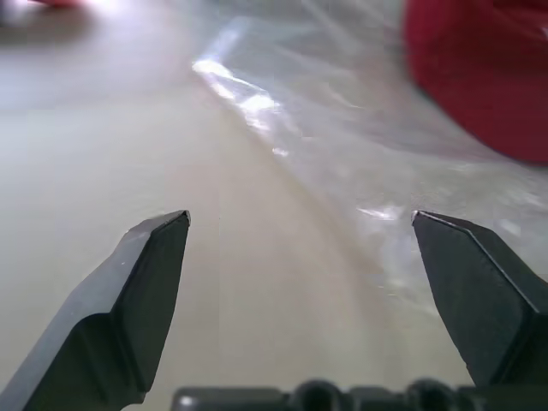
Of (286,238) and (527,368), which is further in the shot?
(286,238)

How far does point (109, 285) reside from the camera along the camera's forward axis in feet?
0.203

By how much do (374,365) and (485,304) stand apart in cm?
6.4

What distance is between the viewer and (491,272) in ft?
0.221

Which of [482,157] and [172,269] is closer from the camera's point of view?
[172,269]

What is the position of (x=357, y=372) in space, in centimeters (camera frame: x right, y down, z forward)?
(3.0, 5.9, 11.9)

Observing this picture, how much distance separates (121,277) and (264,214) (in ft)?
0.338

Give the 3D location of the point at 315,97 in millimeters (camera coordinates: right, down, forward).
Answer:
(27, -70, 215)

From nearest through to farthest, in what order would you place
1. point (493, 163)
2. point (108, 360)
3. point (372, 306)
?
point (108, 360)
point (372, 306)
point (493, 163)

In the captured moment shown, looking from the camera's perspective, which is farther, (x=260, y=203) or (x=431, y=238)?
(x=260, y=203)

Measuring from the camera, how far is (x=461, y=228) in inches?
3.13

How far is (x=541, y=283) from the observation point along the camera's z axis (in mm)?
63

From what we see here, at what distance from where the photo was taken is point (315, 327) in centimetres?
12.8

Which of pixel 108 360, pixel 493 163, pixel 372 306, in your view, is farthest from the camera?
pixel 493 163

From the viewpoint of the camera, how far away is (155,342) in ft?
0.238

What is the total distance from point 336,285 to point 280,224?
0.038 m

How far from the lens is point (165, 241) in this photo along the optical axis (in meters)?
0.079

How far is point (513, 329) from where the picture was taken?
0.203ft

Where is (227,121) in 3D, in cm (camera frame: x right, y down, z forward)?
(-2.8, -5.2, 20.4)

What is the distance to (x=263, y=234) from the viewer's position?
15.5cm

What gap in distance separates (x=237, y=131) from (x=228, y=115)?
0.053ft

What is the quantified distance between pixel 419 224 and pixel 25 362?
0.098 m
